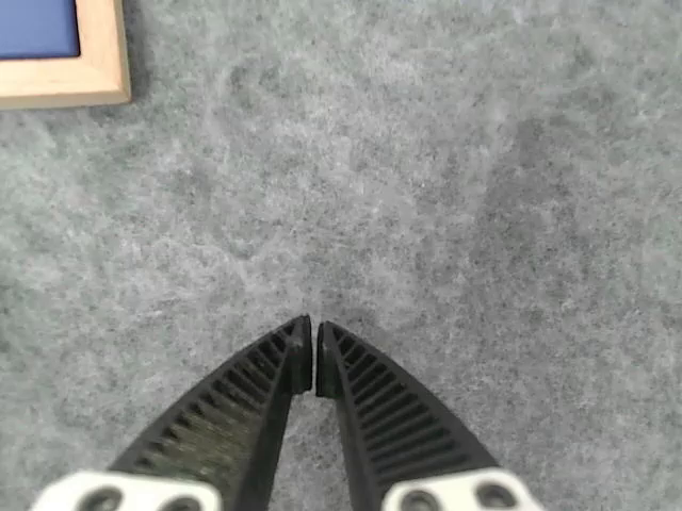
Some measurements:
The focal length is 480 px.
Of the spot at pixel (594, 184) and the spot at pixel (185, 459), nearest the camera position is the spot at pixel (185, 459).
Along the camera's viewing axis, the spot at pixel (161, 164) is 136 mm out.
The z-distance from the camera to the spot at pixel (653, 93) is 161 mm.
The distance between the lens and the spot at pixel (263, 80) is 142 mm.
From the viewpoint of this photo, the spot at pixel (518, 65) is 155 mm away.
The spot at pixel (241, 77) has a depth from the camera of 141 mm.
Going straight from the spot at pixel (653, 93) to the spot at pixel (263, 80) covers 128 mm.
